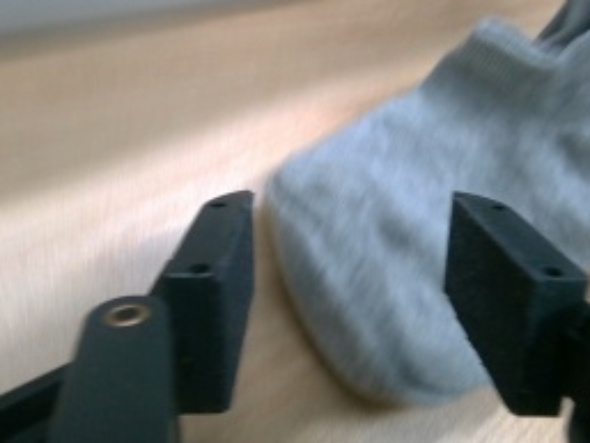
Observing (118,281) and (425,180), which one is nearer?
(118,281)

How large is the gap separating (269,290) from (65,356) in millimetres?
42

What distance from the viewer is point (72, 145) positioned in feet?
0.395

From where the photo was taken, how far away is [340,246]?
114mm

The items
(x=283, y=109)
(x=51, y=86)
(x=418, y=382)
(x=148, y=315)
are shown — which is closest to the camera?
(x=148, y=315)

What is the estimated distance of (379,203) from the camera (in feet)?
0.414

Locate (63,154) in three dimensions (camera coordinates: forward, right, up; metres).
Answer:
(0.118, -0.055, 0.016)

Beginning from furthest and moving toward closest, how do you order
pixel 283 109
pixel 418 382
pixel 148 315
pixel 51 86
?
pixel 283 109, pixel 51 86, pixel 418 382, pixel 148 315

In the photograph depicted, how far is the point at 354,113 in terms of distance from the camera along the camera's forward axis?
0.164m

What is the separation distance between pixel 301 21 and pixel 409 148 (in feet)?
0.230

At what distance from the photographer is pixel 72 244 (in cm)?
10.8

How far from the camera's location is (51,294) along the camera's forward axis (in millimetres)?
102

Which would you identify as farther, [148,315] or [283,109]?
[283,109]

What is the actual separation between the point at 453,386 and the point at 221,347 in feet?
0.201

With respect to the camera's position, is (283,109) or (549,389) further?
(283,109)

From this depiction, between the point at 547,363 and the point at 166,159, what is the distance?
0.318 feet

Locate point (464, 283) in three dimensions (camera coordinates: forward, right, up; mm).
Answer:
(88, 30, -11)

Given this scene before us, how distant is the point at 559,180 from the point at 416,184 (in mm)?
43

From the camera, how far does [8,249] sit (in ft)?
0.337

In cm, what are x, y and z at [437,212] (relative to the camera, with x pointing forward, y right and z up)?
(13.0, 3.7, 0.2)

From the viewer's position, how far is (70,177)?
0.380ft

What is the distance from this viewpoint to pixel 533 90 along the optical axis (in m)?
0.137

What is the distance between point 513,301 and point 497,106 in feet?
0.299
